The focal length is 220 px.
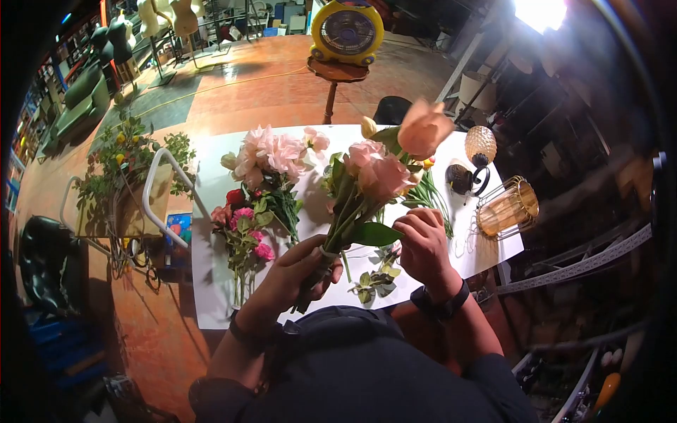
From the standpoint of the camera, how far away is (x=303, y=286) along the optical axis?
0.26 metres

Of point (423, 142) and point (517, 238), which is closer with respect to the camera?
point (423, 142)

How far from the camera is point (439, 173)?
85.4 centimetres

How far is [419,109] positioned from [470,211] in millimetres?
794

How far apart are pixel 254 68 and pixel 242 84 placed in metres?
0.40

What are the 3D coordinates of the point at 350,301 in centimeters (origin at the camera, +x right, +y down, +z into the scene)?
(3.8, 27.2, 59.2)

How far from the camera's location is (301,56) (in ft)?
7.12

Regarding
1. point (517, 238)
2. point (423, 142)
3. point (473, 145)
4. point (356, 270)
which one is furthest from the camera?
point (517, 238)

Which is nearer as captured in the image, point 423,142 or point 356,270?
point 423,142

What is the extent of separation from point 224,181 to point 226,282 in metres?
0.35

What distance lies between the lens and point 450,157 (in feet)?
2.97

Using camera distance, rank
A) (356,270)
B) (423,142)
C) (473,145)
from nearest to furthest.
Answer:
1. (423,142)
2. (356,270)
3. (473,145)

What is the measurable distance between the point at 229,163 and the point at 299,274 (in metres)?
0.47

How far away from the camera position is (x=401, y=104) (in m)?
1.68

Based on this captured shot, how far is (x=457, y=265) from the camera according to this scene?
2.275 feet

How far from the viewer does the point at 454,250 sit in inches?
28.05

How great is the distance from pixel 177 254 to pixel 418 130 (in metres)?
0.93

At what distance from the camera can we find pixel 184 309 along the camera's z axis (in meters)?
1.03

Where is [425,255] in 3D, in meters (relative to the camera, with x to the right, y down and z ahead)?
(0.120, 0.065, 0.274)

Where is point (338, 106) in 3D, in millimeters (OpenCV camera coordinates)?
(10, -968, 1922)

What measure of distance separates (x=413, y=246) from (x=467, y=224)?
65.7 centimetres

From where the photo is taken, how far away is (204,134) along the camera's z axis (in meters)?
1.65
